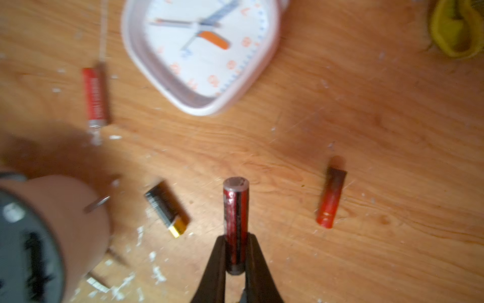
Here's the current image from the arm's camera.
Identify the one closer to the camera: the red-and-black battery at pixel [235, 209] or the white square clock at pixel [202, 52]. The red-and-black battery
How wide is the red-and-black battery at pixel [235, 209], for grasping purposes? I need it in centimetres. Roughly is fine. About 1 centimeter
